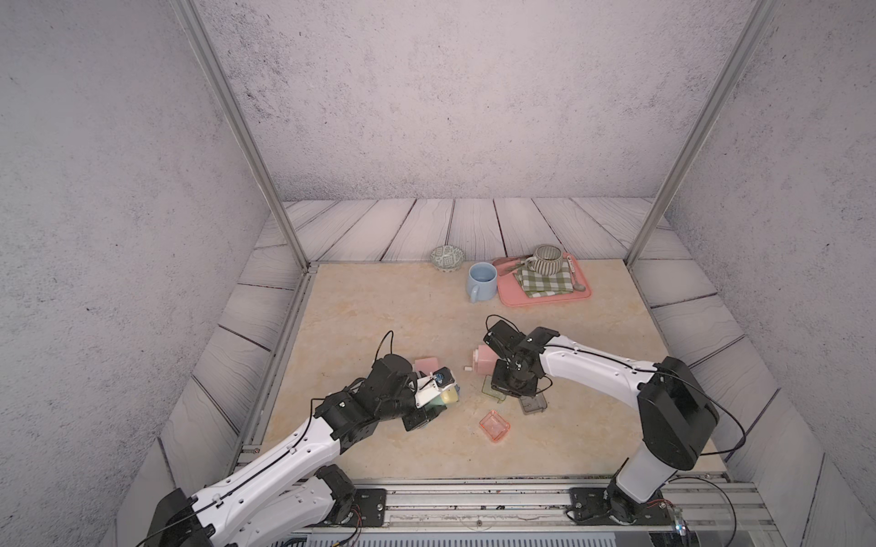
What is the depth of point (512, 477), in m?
0.810
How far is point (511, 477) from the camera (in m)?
0.809
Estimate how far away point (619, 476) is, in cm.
64.0
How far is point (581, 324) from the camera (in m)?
1.059
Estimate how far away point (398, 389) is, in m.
0.608
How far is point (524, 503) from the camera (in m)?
0.758
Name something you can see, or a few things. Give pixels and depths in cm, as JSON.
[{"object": "green checkered cloth", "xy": [534, 285], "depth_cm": 114.7}, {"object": "pink serving tray", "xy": [509, 293], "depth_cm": 114.0}, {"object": "red transparent tray", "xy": [492, 423], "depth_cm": 87.0}, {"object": "metal spoon", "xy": [578, 288], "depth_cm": 114.4}]
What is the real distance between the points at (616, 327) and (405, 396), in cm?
72.1
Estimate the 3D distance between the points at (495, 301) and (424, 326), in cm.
24.7
